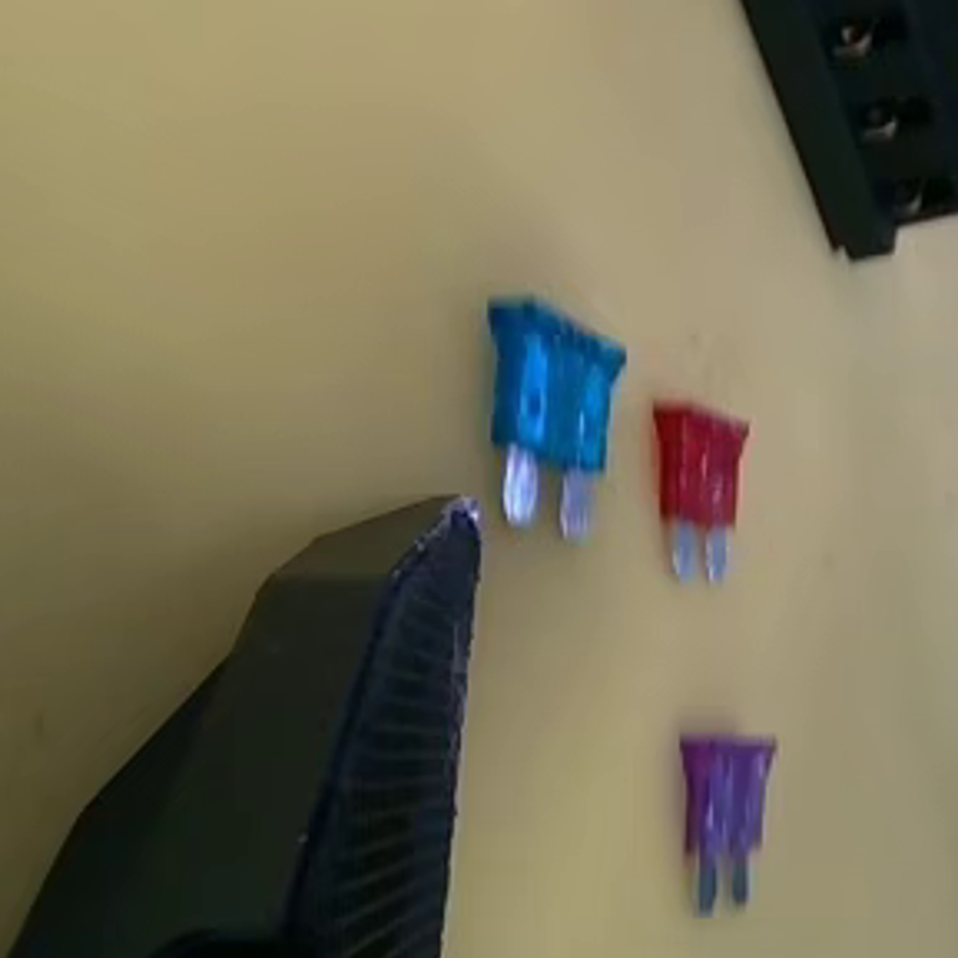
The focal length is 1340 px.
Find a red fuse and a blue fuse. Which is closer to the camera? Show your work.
Red fuse: pixel (697, 442), depth ≈ 15.5 cm
Blue fuse: pixel (555, 372), depth ≈ 12.6 cm
Depths: 12.6 < 15.5
Answer: blue fuse
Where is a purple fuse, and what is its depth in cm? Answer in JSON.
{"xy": [727, 764], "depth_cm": 15.2}
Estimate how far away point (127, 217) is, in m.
0.084
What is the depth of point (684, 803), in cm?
14.4
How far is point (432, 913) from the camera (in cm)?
7.8
